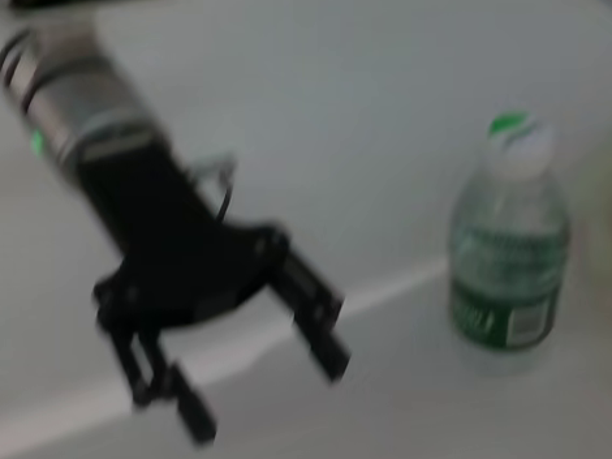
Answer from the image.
How much greater is the camera distance to the point at (563, 89) than to the point at (91, 337), in meters? Reply in plain English.
=> Approximately 0.125 m.
Relative to the camera, is the point at (83, 284) nearer than the point at (8, 451)?
=> Nope
What is the true 3D distance from the point at (606, 164) to the point at (563, 89), in meters? Reply in plain English.
=> Best guess: 0.151 m.
For this image, determine the depth of the point at (223, 170). In meters, please. Reply in plain English.
=> Depth: 0.604 m.
Depth reading at the point at (26, 416), in meters? Reply in plain English.
=> Approximately 0.486 m.
the depth at the point at (606, 164), in meters? Reply in plain English.
=> It's roughly 0.516 m from the lens.
